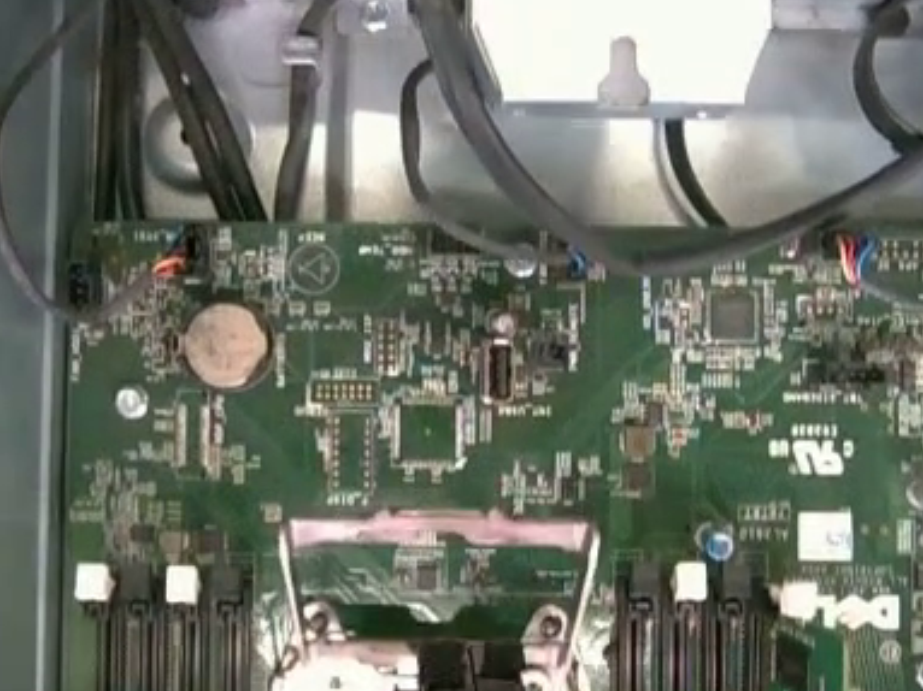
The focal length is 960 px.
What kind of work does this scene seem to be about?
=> Servicing or assembling a computer
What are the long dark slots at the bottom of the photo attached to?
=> The green circuit board
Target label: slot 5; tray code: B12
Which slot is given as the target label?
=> Slot 5
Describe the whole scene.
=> The inside of a metal computer case is seen from above, with a green circuit board covered in small chips and connectors. Dark cables run across the top over bare metal, and a white metal piece with a keyhole-shaped opening is at the top. A round coin battery sits on the left of the board, and a metal frame and dark slots are at the bottom.
